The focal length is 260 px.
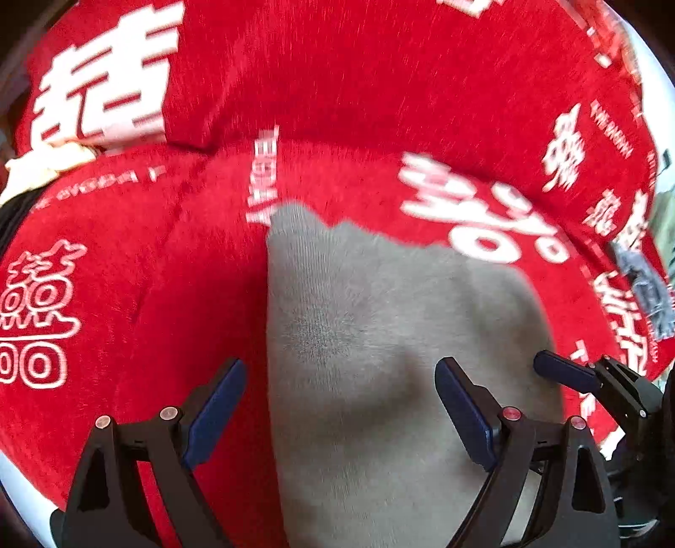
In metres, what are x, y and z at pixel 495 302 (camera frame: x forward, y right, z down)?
(0.181, 0.123, 0.012)

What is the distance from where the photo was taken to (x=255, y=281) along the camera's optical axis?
20.1cm

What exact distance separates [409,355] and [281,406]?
7.7 centimetres

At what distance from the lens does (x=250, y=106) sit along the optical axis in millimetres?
282

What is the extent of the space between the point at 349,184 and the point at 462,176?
24.1 centimetres

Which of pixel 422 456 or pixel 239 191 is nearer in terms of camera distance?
pixel 422 456

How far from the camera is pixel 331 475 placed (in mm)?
101

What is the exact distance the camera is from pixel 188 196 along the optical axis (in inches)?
10.86

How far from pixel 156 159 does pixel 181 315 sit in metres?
0.288

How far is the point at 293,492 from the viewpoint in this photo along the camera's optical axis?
97 mm

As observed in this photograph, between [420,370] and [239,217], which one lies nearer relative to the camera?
[420,370]

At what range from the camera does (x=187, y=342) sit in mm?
169

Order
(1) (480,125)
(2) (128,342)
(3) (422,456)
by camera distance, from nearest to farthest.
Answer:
(3) (422,456), (2) (128,342), (1) (480,125)

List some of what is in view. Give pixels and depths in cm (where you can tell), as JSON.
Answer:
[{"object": "grey knit cloth", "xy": [379, 337], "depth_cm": 14.7}, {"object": "red fleece blanket", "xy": [337, 84], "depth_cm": 26.7}, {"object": "small grey scrap", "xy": [645, 290]}]

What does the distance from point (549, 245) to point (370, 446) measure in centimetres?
45.8

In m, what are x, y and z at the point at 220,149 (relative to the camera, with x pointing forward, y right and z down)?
(0.343, -0.191, -0.220)

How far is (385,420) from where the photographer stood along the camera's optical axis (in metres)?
0.120

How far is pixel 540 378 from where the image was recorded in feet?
0.477
